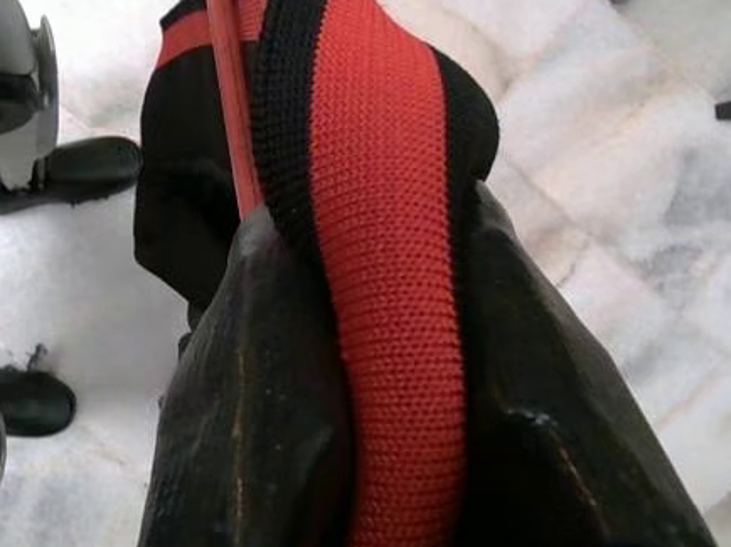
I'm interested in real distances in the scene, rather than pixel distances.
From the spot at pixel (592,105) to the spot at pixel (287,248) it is 93.1 centimeters.
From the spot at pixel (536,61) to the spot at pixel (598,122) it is 11.4 centimeters.
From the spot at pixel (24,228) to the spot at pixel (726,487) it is 90.8 centimeters.
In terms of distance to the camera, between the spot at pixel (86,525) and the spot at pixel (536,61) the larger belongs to the spot at pixel (536,61).
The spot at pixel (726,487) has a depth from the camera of 91.1 centimeters.
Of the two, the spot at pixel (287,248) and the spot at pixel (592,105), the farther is the spot at pixel (592,105).
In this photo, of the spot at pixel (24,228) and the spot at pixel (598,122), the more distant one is the spot at pixel (598,122).
